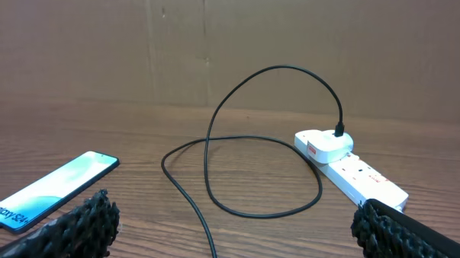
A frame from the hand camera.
Input: Does the end effector need a leftward or rightward shift to align with the phone @ x=46, y=194?
Output: left
